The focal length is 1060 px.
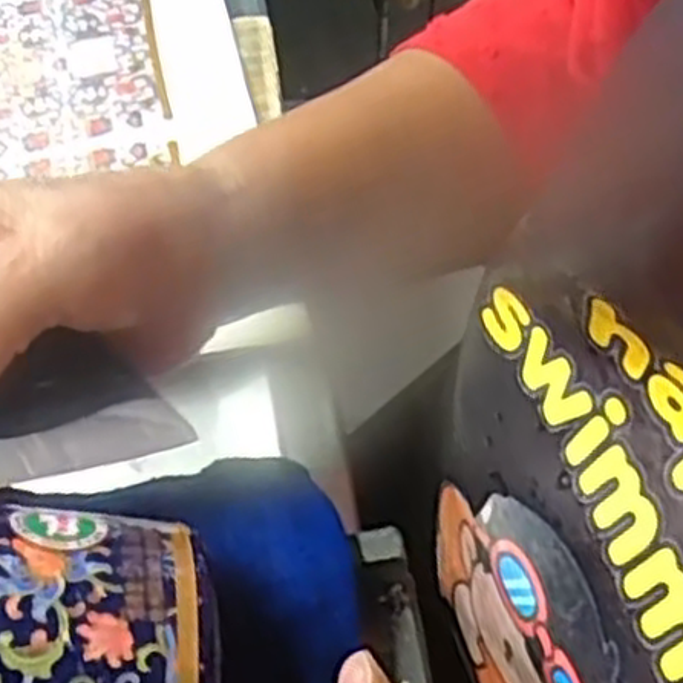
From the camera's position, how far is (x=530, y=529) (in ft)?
0.922

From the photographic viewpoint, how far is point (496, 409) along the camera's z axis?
0.973 feet

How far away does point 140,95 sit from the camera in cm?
49.6

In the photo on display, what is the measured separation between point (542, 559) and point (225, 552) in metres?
0.083

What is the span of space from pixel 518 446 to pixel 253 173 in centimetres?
10.9

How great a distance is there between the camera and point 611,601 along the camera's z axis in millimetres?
251

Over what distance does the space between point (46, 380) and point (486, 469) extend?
12.4 centimetres

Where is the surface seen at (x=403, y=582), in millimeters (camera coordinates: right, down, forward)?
(18, 72, 321)

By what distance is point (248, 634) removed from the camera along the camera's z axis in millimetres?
278

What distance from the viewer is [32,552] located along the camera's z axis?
0.226 metres

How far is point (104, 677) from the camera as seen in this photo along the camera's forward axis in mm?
214

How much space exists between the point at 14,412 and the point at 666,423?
154mm

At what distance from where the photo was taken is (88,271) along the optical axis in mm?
252

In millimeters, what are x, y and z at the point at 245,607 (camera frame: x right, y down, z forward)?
(-25, 70, 280)

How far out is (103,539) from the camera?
0.774 feet

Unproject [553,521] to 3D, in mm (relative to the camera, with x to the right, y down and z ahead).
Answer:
(53, 45, 271)
